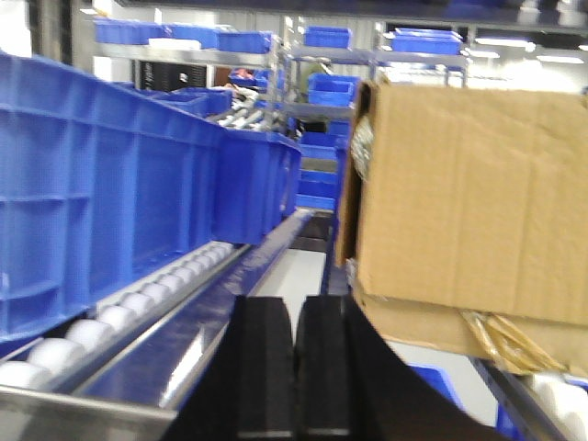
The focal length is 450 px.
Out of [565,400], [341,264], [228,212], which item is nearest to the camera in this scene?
[565,400]

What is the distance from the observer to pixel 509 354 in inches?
12.34

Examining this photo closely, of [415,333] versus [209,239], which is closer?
[415,333]

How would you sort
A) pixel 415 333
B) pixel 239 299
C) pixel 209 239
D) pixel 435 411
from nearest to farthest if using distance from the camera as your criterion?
1. pixel 435 411
2. pixel 239 299
3. pixel 415 333
4. pixel 209 239

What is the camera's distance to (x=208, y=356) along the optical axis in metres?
0.264

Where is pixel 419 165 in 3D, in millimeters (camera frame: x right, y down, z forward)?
(87, -27, 321)

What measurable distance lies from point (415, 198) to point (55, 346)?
25.0 cm

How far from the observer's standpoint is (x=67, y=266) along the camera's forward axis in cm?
29.6

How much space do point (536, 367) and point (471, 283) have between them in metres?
0.071

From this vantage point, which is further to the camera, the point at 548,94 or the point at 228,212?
the point at 228,212

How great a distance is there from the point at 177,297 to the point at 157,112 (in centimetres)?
17.5

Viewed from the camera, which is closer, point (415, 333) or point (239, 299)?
point (239, 299)

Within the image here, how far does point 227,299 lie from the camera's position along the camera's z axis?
33.3 cm

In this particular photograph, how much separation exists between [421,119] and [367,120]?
0.039m

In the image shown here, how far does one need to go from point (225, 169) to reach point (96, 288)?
0.332 meters

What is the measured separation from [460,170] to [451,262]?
6.4 cm

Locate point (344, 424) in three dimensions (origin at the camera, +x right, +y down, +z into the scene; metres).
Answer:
(0.008, 0.036, 0.075)

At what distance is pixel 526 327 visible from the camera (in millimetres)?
312

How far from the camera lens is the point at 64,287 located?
0.962 feet

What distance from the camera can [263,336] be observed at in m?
0.094

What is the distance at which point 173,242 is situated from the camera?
0.484 meters

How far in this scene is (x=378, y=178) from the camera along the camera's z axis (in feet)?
1.070

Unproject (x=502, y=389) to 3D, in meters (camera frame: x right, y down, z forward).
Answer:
(0.147, 0.131, 0.329)
